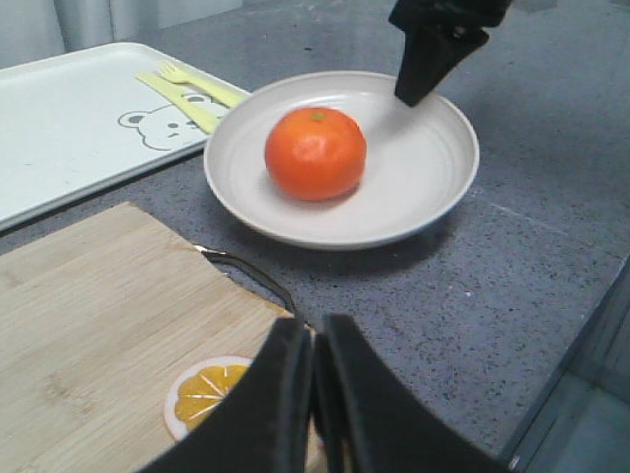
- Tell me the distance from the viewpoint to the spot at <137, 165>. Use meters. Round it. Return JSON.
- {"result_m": 0.47}
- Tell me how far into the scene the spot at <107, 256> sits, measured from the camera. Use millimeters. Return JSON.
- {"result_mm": 379}
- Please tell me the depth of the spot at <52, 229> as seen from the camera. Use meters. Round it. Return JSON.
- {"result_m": 0.43}
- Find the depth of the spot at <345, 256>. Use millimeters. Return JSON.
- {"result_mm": 412}
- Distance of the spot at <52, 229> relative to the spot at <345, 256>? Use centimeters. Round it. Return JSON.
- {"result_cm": 21}
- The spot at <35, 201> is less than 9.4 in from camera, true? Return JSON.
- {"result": false}
